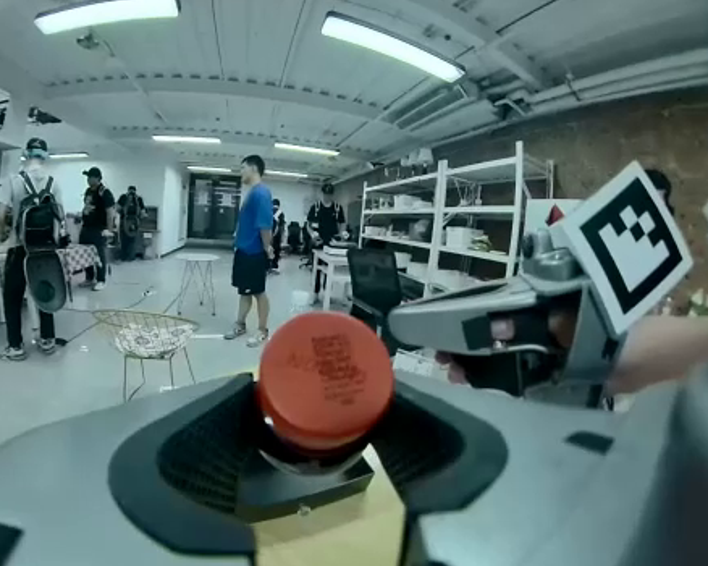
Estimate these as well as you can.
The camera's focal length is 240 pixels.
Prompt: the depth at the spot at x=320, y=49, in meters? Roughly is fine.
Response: 1.7 metres

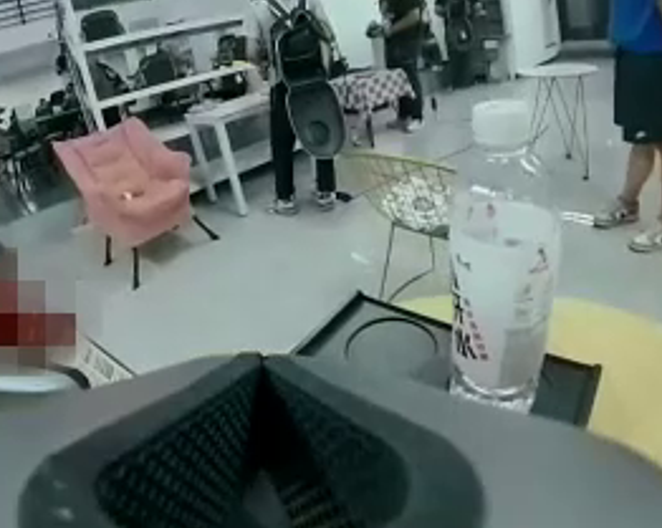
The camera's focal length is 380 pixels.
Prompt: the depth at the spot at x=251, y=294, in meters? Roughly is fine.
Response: 1.9 metres

